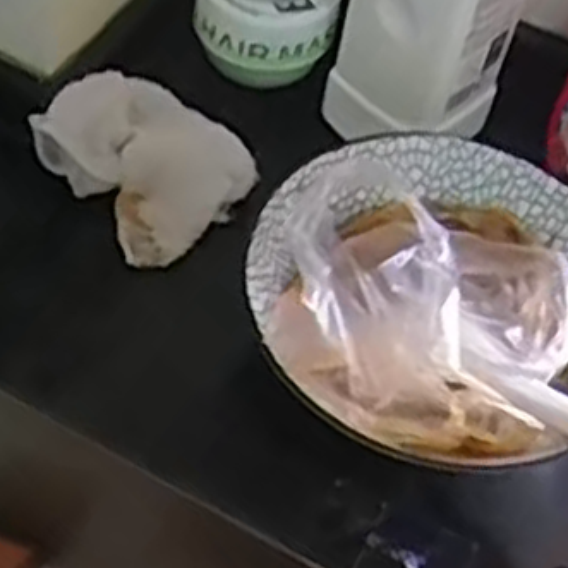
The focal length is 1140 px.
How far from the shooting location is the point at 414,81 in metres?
0.646

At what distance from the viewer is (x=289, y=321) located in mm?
512

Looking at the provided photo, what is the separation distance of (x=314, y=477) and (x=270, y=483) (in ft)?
0.074

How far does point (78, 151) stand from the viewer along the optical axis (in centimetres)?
63.9

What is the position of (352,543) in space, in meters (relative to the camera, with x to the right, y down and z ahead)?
(0.033, 0.126, 0.560)

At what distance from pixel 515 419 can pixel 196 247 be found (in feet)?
0.719

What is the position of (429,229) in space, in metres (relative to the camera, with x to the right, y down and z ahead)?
(0.068, -0.026, 0.544)

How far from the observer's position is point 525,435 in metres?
0.517

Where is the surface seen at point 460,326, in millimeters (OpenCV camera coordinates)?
(78, 19, 512)

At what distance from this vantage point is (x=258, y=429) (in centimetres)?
59.1

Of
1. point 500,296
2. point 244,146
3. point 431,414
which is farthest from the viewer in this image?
point 244,146

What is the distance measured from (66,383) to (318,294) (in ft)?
0.543

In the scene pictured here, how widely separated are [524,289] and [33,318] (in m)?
0.259

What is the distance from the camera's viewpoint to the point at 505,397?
515mm

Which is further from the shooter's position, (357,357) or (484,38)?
(484,38)

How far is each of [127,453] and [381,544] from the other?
132mm

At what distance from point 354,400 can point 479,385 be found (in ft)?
0.179

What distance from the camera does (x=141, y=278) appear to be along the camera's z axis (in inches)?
25.02

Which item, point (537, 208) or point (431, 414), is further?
point (537, 208)

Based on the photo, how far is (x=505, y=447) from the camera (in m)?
0.517

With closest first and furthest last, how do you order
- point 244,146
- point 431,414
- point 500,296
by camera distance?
point 431,414 → point 500,296 → point 244,146

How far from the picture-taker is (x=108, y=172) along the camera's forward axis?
2.121 feet

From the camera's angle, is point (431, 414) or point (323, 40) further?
point (323, 40)
